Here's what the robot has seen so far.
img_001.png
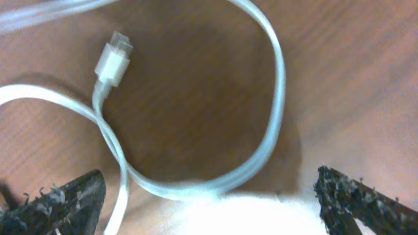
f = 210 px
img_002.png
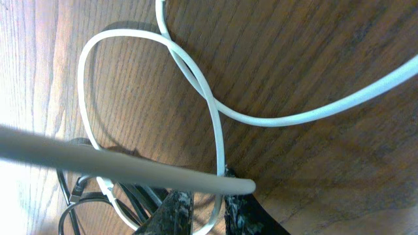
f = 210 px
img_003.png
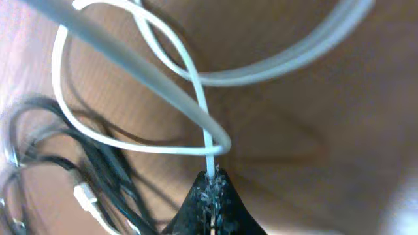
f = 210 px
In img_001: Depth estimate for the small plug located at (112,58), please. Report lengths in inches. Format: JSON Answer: {"estimate_in": 4.4}
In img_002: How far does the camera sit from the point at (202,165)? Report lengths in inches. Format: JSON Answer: {"estimate_in": 4.1}
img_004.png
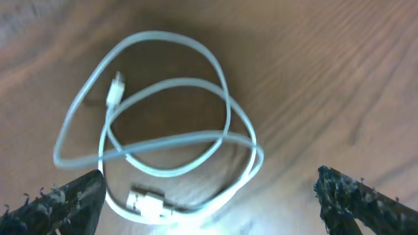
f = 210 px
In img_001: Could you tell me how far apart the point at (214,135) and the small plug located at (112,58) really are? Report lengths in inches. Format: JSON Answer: {"estimate_in": 2.7}
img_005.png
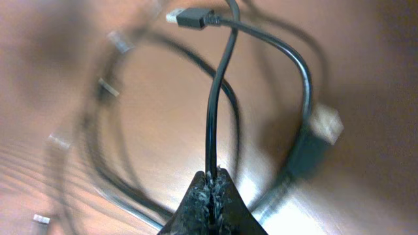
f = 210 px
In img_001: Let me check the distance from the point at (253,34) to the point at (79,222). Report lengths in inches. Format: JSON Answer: {"estimate_in": 4.5}
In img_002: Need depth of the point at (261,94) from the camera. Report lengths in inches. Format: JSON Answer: {"estimate_in": 3.1}
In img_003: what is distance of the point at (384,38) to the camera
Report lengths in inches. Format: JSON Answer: {"estimate_in": 2.5}
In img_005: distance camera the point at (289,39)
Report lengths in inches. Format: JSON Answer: {"estimate_in": 5.5}
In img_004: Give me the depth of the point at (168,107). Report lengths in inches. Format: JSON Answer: {"estimate_in": 6.4}
